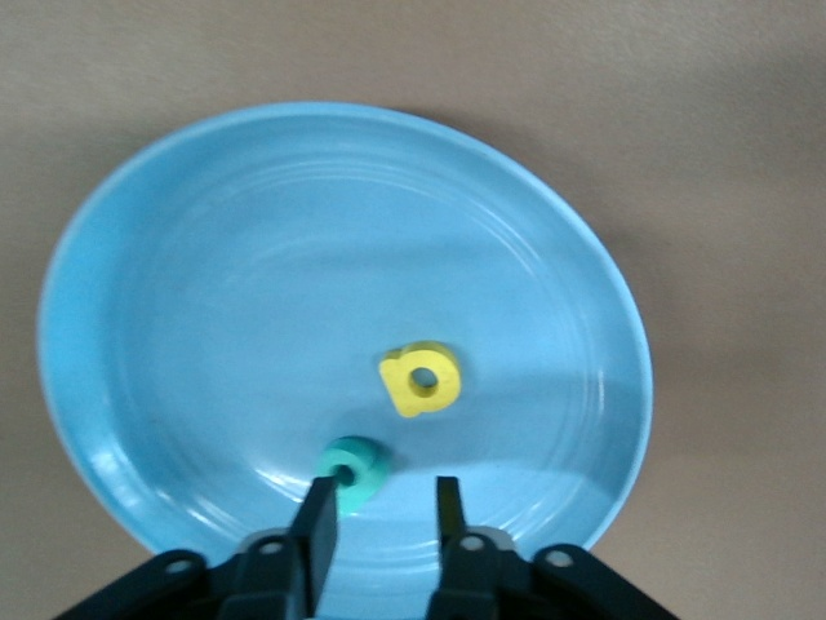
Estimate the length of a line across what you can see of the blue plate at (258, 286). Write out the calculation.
True span ~ 19.0 cm
Edges: (58, 246), (637, 470)
Span in pixels = sqrt((637 - 58)**2 + (470 - 246)**2) = 621 px
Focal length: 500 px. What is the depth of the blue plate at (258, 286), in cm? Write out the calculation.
Distance = focal length * true span / span in pixels = 500 * 19.0 / 621 = 15.3 cm
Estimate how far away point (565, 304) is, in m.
0.16
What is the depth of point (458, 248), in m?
0.16
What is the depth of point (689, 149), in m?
0.14
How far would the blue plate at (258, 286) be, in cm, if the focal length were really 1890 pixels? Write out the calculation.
Distance = focal length * true span / span in pixels = 1890 * 19.0 / 621 = 57.8 cm
